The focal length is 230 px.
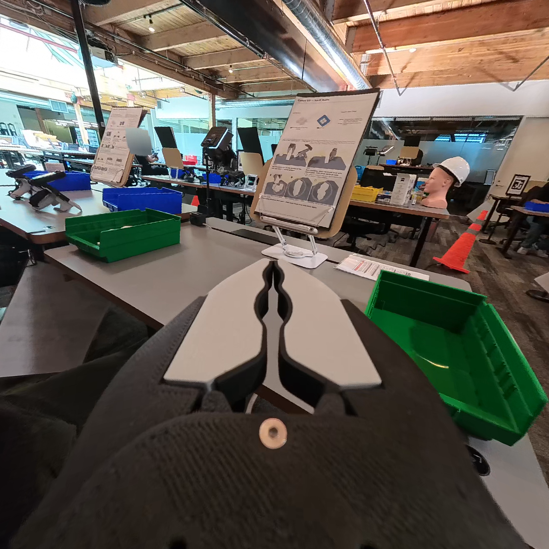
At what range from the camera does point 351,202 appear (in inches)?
74.79

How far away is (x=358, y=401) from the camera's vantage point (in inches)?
2.40

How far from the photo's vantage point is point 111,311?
5.004 feet

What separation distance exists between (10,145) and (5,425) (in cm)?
656.6

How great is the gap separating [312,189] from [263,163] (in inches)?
71.71

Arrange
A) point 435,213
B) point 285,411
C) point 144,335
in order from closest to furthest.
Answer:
point 285,411, point 144,335, point 435,213

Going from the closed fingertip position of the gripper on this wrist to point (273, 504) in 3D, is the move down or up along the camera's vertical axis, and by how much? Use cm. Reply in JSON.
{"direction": "down", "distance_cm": 4.8}

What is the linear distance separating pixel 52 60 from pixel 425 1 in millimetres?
6655

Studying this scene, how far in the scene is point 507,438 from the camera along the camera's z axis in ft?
0.936

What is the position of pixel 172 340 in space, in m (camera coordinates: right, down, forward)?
(-0.034, 0.022, 0.077)

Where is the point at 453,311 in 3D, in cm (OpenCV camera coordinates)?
(40.2, 8.2, 51.6)

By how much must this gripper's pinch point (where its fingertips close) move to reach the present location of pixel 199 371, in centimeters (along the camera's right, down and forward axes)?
(-2.2, 3.5, -7.8)

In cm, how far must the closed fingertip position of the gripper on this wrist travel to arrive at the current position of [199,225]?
108.2

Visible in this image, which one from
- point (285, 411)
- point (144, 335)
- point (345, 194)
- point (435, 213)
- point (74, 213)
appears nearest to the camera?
point (285, 411)

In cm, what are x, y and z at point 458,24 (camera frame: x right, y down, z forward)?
(302.2, -410.1, 377.8)

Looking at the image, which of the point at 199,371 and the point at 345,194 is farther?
the point at 345,194

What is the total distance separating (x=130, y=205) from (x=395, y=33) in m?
5.914

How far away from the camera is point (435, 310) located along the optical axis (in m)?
0.533

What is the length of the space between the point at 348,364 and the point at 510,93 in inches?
317.61

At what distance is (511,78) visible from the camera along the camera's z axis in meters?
4.730

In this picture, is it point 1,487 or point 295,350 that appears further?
point 1,487

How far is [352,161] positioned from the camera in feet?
2.257

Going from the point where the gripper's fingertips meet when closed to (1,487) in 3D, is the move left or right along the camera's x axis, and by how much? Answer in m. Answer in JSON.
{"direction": "left", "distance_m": 0.260}

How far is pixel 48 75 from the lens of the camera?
4.629m

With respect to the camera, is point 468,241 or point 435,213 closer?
point 435,213

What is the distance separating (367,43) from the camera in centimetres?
445.5

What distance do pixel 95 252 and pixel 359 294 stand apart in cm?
78.2
